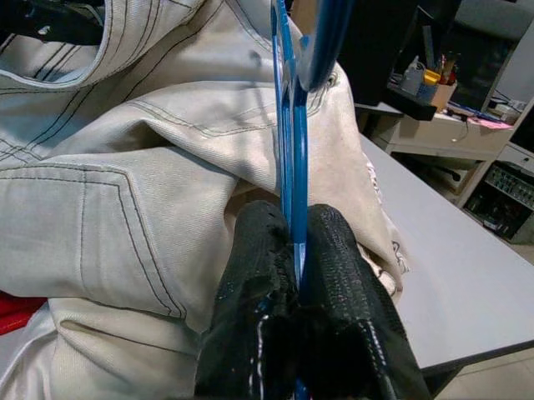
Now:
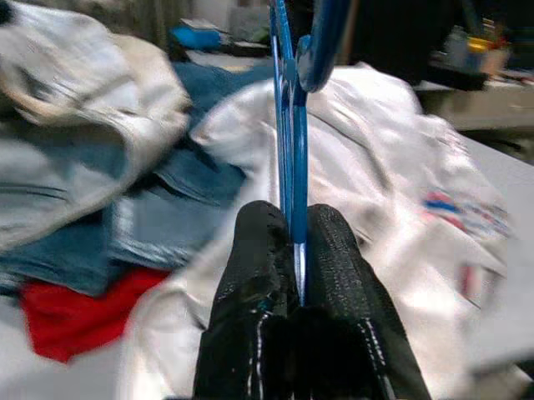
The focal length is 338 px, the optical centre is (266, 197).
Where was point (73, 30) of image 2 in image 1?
out of view
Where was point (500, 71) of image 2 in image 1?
[448, 106]
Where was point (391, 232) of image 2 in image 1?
hidden
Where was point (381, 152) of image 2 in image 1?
hidden
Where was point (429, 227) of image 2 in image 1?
hidden
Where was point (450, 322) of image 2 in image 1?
hidden
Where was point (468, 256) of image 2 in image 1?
hidden
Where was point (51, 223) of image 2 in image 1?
out of view
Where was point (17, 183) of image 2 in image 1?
out of view
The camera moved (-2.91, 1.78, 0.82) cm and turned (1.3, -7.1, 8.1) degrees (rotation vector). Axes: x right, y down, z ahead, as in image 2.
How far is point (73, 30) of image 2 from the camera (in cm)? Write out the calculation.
In image 1: out of view, so can't triangulate
Estimated depth ≈ 28.0 cm
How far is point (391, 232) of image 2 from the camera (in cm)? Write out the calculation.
In image 1: hidden, so can't triangulate
Estimated depth ≈ 23.9 cm
